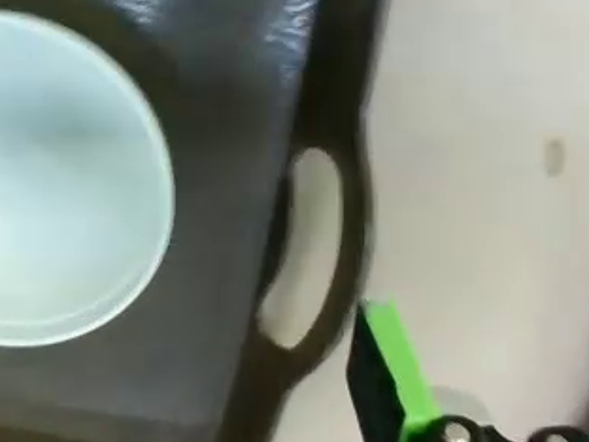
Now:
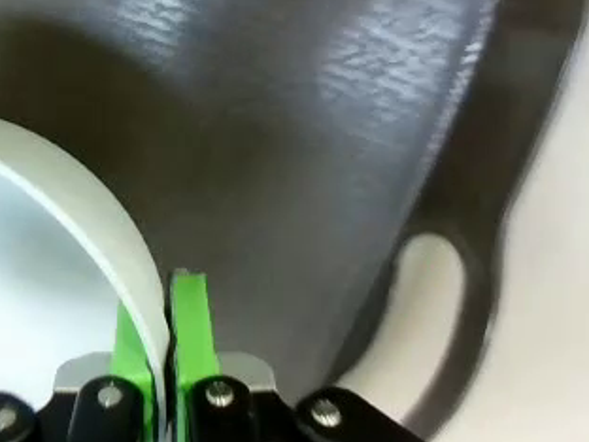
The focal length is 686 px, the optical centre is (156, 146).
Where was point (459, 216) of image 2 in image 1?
[329, 132]
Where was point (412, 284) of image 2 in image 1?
[311, 197]
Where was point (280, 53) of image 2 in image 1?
[163, 24]
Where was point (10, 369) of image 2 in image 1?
out of view
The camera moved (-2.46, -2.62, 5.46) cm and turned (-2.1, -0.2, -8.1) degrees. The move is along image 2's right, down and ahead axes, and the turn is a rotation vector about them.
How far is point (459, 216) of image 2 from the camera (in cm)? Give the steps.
Match in image 1: (329, 132)
Lens distortion: too large to triangulate
Depth by eye ≈ 18.7 cm
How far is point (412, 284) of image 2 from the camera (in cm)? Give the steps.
Match in image 1: (311, 197)
Lens distortion: too large to triangulate
Depth by eye ≈ 21.1 cm
